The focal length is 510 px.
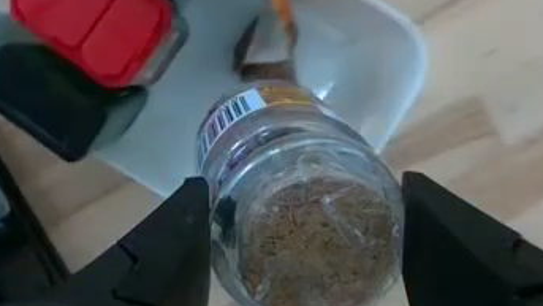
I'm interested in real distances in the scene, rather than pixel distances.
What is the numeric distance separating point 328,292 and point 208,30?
0.784 feet

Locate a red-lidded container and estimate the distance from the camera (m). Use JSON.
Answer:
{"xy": [92, 8], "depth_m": 0.219}

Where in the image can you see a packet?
(271, 42)

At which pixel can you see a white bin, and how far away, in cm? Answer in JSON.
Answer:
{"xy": [374, 56], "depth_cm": 30.2}

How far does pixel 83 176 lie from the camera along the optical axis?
31.7 centimetres

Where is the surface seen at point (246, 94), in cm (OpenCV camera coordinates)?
(-0.7, -1.6, 13.8)

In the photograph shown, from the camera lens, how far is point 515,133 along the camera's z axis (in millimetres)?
335

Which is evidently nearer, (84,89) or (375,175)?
(375,175)

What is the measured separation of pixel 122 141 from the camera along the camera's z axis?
1.031 ft

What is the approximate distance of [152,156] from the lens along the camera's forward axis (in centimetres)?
31.7

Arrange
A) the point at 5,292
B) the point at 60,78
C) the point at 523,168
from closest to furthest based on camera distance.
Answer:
the point at 60,78 < the point at 5,292 < the point at 523,168

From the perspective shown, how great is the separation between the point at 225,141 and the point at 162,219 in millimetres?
36

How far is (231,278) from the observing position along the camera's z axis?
9.8 cm

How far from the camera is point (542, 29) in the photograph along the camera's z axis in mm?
327

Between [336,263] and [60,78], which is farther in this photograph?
[60,78]

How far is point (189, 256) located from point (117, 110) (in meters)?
0.178

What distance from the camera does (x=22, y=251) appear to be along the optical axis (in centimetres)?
28.4

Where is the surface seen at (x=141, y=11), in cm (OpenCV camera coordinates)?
(-5.8, -6.3, 22.1)

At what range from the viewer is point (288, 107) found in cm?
12.3

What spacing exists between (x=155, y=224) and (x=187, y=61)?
9.50 inches
